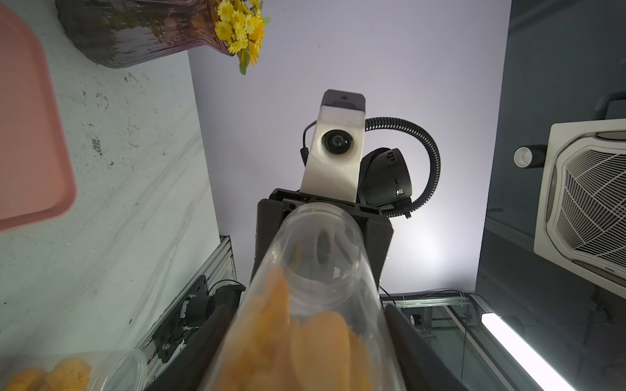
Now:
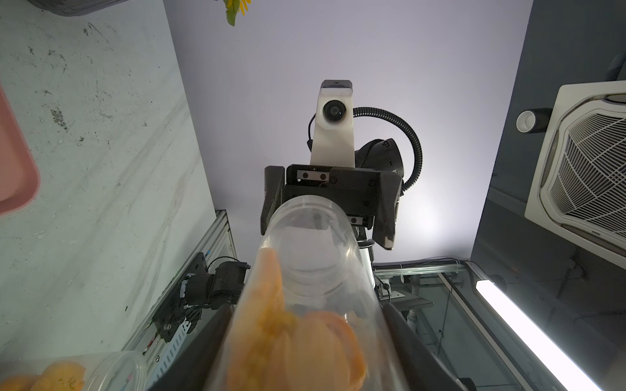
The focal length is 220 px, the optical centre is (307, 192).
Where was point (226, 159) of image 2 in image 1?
[233, 187]
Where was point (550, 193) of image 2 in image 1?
[556, 227]
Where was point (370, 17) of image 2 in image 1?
[363, 67]
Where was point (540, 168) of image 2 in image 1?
[543, 202]
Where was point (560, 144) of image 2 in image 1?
[559, 178]
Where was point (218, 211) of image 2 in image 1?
[222, 237]
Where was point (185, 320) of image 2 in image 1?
[183, 342]
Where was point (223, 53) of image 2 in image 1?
[235, 96]
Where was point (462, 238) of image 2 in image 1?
[464, 269]
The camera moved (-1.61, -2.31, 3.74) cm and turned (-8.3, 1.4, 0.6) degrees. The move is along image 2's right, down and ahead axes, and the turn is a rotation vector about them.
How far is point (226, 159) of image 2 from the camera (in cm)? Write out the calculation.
Same point in image 1: (233, 187)
Lens distortion: small
With the camera's turn undone = (233, 187) rotated by (8.3, -1.4, -0.6) degrees = (226, 155)
Shift in y = 155 - 159 = -4 px, too small to triangulate
Estimated depth ≈ 72.9 cm
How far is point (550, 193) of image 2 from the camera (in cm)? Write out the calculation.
Same point in image 1: (556, 227)
Lens distortion: small
With the camera's turn undone = (556, 227) rotated by (8.3, -1.4, -0.6) degrees = (542, 192)
Shift in x = 542 - 550 = -8 px, too small to triangulate
Estimated depth ≈ 163.6 cm
